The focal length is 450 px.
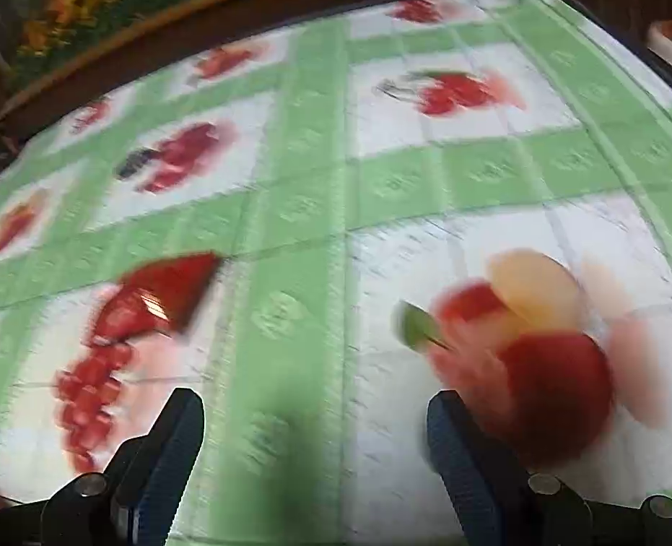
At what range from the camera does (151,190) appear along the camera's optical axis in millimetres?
297

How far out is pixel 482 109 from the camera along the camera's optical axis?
0.250 metres

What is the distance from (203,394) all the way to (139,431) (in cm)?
3.4

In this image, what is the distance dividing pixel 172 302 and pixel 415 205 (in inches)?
4.80

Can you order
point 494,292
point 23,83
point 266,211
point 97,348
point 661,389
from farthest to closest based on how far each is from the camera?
point 23,83 > point 266,211 > point 97,348 > point 494,292 > point 661,389

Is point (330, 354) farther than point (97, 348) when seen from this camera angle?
No

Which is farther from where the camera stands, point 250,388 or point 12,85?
point 12,85

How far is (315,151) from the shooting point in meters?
0.265

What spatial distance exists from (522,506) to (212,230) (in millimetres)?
216

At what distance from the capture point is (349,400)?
154 mm

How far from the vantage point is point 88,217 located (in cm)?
30.4

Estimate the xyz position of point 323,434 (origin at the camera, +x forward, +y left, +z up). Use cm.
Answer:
(14.8, 0.4, -5.6)

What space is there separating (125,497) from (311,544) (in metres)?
0.077

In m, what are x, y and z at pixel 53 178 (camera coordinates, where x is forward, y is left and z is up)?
(0.392, 0.295, 0.102)

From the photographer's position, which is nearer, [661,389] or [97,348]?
[661,389]

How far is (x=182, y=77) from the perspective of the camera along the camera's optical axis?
44.6 cm

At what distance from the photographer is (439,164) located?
0.740 ft

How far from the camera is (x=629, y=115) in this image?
0.700ft

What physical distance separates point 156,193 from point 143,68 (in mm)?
1014

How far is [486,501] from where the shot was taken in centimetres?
6.8

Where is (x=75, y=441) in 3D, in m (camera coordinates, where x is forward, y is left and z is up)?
(0.170, 0.120, -0.078)

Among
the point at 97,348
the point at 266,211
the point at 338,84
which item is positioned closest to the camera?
the point at 97,348

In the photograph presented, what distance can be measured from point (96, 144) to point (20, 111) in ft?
3.614
